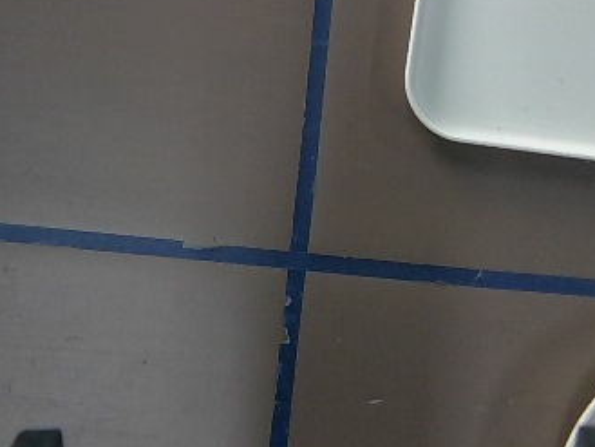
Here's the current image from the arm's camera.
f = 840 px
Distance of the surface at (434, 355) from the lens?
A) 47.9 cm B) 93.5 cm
A
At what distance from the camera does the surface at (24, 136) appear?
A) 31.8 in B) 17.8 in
B
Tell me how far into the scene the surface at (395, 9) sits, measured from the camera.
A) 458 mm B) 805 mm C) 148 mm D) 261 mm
A
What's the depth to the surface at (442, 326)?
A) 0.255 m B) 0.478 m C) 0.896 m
B
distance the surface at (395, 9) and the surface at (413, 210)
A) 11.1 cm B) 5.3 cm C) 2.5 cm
A
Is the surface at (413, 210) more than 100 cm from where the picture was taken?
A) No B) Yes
A
